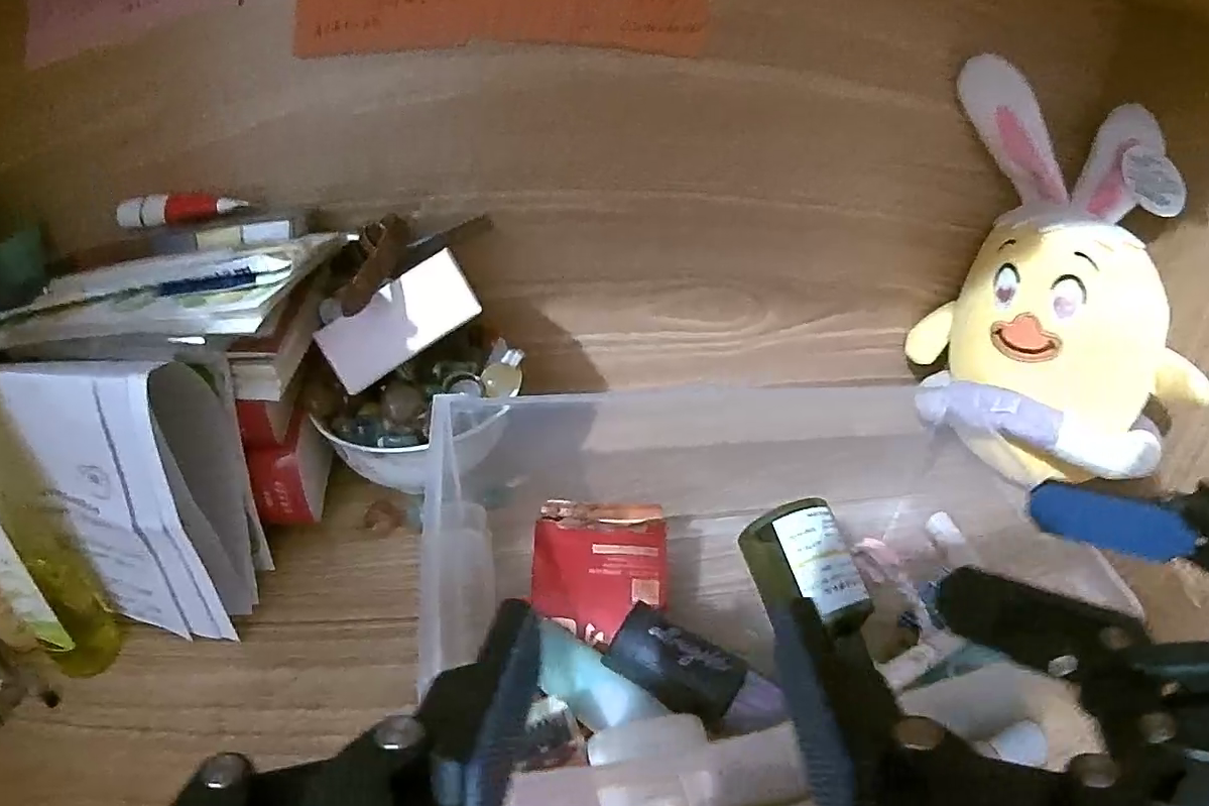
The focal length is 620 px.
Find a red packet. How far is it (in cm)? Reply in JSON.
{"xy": [596, 555], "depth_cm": 24.5}
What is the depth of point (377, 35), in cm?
22.3
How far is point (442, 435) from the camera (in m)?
0.219
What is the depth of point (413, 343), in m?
0.252
